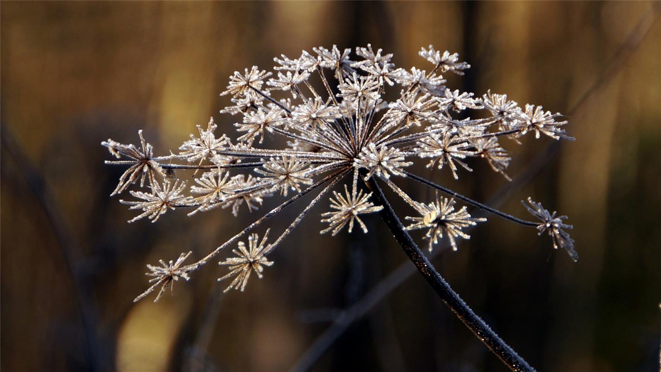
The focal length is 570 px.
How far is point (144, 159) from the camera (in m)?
0.151
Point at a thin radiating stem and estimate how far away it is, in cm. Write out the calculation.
Position in the image: (258, 222)
Edges: (187, 269), (340, 170)
Apparent span = sqrt((340 - 187)^2 + (269 - 170)^2) = 182 px
Physical span: about 4.6 cm
Distance from the camera = focal length * physical span / apparent span = 570 * 4.6 / 182 = 14.4 cm
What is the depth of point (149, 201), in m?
0.155
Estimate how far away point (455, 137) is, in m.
0.149
